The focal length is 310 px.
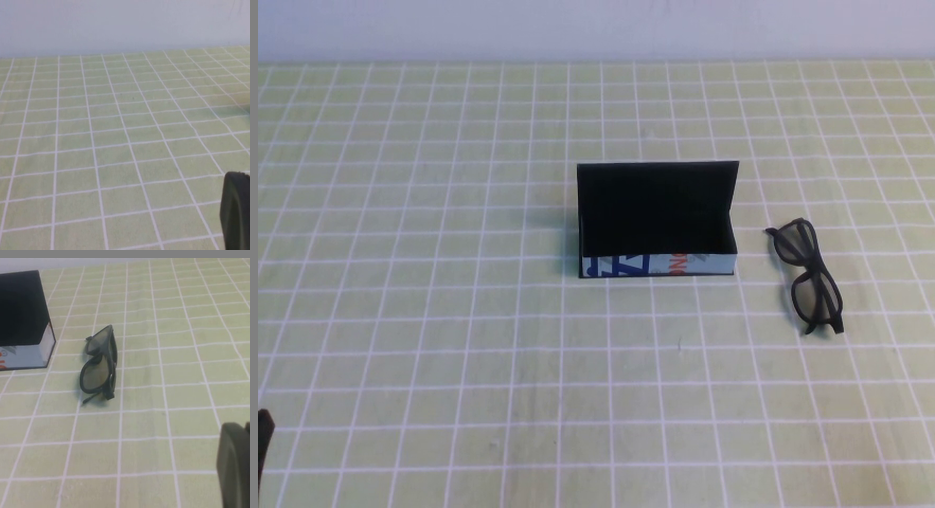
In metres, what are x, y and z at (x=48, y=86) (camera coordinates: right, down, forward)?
(-0.160, -0.080, 0.660)

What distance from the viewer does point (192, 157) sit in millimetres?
457

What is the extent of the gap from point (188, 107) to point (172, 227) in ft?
0.921

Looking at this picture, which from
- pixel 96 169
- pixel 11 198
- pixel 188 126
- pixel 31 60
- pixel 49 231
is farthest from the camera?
pixel 31 60

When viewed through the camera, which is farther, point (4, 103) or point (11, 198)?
point (4, 103)

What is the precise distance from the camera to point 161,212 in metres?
0.369

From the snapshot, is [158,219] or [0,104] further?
[0,104]

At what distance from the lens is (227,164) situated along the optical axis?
0.442m

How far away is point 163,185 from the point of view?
1.338 feet

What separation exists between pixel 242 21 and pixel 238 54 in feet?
0.284

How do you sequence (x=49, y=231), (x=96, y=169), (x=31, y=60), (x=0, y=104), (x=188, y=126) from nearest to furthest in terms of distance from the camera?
(x=49, y=231) < (x=96, y=169) < (x=188, y=126) < (x=0, y=104) < (x=31, y=60)

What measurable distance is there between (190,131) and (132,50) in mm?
378

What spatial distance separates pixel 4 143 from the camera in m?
0.487

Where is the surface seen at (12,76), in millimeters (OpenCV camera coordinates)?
(-248, -108, 704)

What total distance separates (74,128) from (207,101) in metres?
0.256

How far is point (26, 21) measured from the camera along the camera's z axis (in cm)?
74.7

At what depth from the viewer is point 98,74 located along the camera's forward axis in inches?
28.07

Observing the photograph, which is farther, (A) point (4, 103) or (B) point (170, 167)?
(A) point (4, 103)

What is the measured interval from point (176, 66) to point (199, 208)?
0.435 m

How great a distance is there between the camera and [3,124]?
53.5 cm

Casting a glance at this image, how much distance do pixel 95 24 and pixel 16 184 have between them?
486 mm

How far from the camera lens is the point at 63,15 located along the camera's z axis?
2.459 ft

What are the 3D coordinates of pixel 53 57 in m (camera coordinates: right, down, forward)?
(-0.180, -0.170, 0.799)
